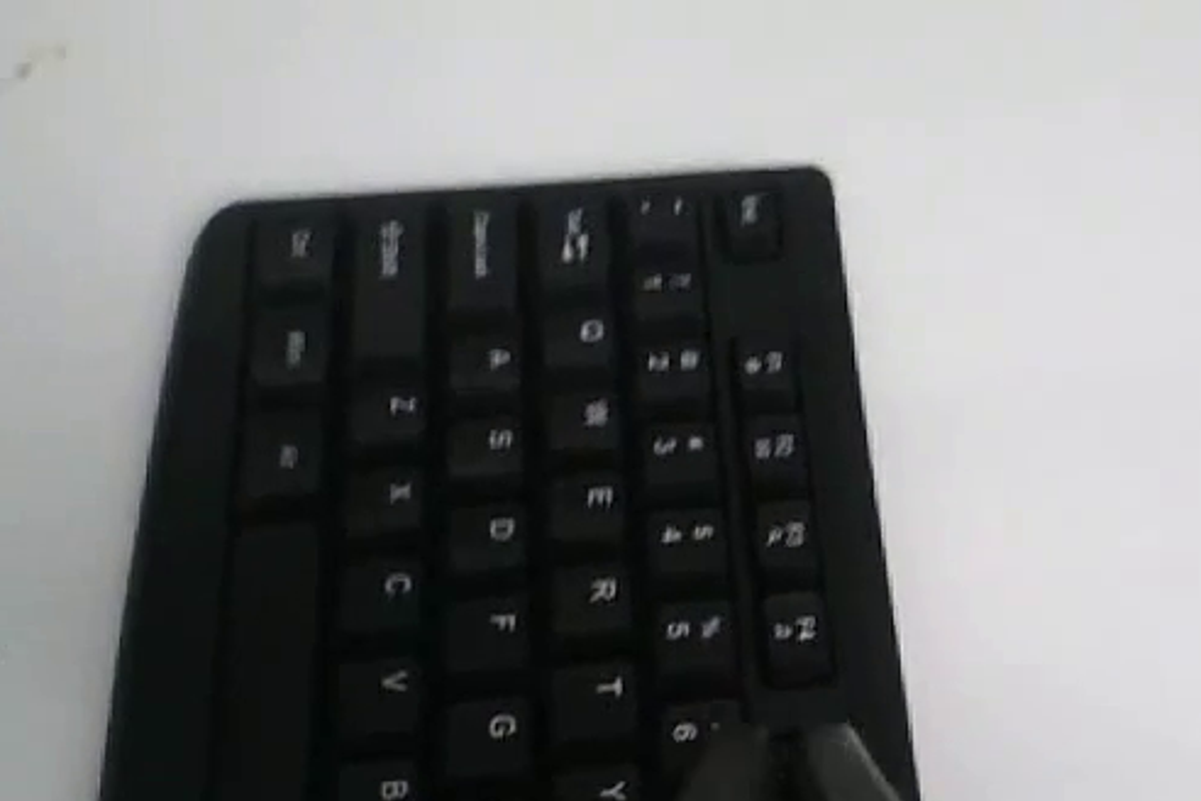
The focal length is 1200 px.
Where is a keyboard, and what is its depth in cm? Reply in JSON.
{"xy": [511, 511], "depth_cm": 23.3}
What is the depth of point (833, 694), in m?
0.224
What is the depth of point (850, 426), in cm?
24.6
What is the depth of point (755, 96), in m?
0.298
